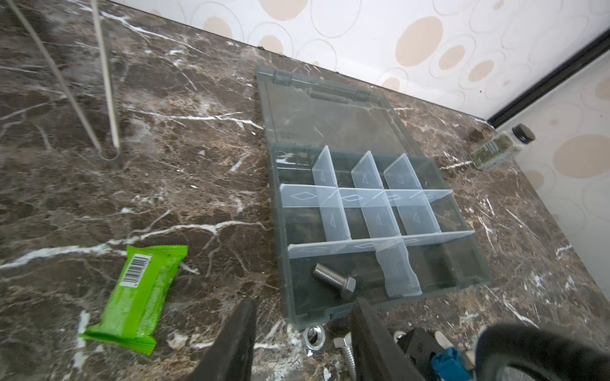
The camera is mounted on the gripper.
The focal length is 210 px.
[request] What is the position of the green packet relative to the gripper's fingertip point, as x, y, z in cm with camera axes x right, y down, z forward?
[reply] (-14.0, 4.3, 8.3)
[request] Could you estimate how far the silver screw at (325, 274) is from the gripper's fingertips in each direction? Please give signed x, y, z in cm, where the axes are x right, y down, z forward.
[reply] (2.7, 4.2, 15.9)
